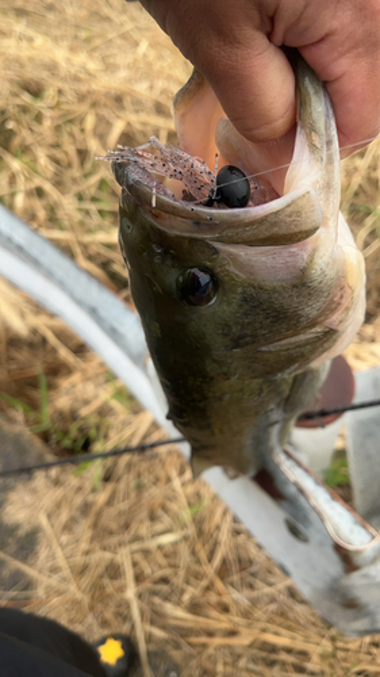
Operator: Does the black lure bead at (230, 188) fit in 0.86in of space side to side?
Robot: yes
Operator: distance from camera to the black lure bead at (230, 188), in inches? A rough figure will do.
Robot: Close to 8in.
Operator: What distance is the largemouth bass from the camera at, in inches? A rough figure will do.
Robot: Roughly 8in from the viewpoint.
